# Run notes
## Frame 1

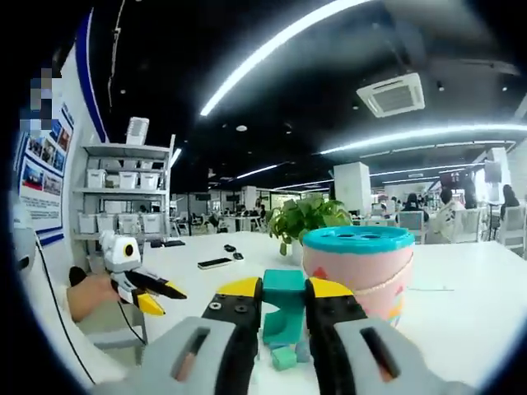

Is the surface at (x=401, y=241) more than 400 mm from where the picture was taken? No.
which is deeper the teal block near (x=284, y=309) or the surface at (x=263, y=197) I think the surface at (x=263, y=197).
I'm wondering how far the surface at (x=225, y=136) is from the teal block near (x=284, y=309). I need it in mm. Roughly 4008 mm in a straight line.
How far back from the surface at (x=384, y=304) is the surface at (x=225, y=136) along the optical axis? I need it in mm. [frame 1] Around 3431 mm deeper.
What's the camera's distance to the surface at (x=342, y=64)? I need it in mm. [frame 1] About 1548 mm.
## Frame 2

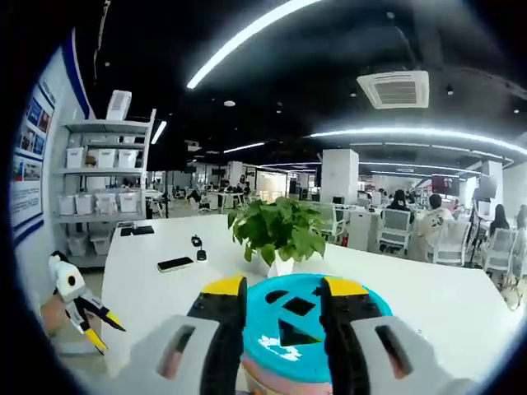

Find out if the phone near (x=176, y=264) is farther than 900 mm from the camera No.
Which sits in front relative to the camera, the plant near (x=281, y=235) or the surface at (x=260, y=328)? The surface at (x=260, y=328) is the nearer one.
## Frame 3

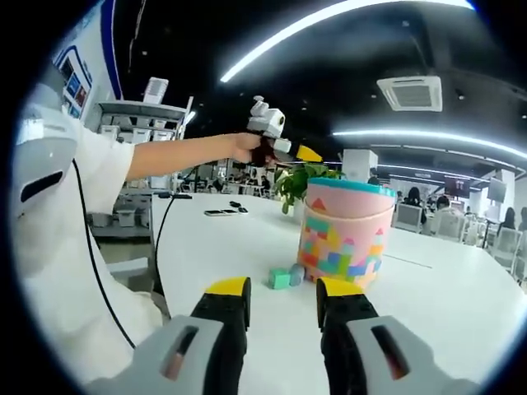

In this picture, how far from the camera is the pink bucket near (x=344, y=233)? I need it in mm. That's 276 mm.
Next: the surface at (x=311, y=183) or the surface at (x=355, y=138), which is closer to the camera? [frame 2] The surface at (x=355, y=138) is closer.
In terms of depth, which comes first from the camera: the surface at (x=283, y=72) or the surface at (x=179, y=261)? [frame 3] the surface at (x=179, y=261)
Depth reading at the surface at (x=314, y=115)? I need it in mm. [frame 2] I'd estimate 3169 mm.
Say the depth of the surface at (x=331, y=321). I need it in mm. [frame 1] Roughly 59 mm.
